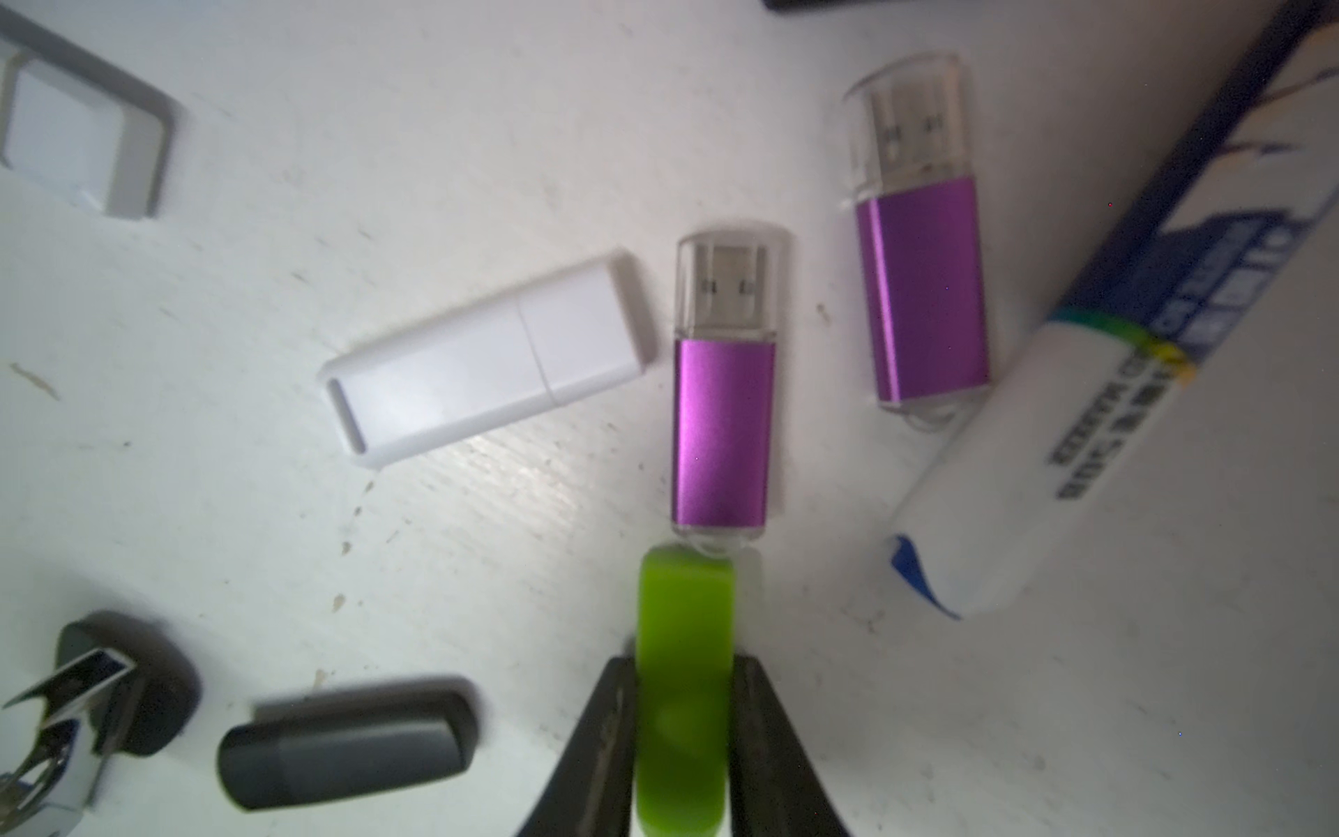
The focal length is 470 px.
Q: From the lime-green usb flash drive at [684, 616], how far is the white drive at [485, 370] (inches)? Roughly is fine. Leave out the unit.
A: 2
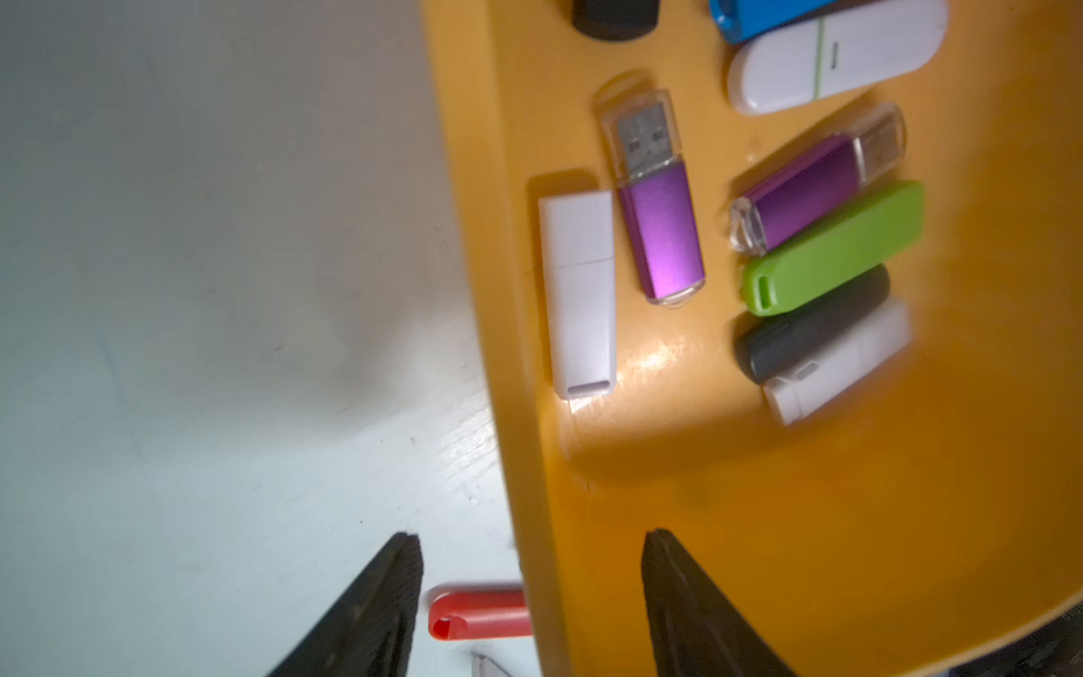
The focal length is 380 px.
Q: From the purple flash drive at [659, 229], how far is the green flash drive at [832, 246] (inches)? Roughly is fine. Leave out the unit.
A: 2
